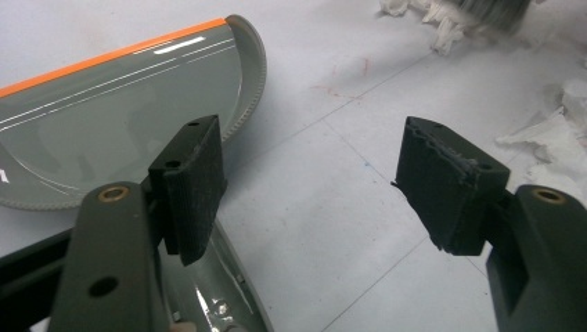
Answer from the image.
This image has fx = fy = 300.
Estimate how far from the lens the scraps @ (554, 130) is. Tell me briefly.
The distance between the lens and the scraps @ (554, 130) is 184 mm.

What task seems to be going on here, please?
Sweeping up paper scraps, it seems.

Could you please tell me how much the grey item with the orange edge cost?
I'm afraid the photo doesn't show what it cost, so I can't tell.

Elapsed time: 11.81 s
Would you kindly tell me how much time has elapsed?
The elapsed time is 11.81 s.

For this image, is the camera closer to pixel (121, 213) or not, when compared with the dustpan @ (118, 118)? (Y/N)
Y.

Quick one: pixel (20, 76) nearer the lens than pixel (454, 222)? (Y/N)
N.

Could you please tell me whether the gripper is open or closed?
It is open.

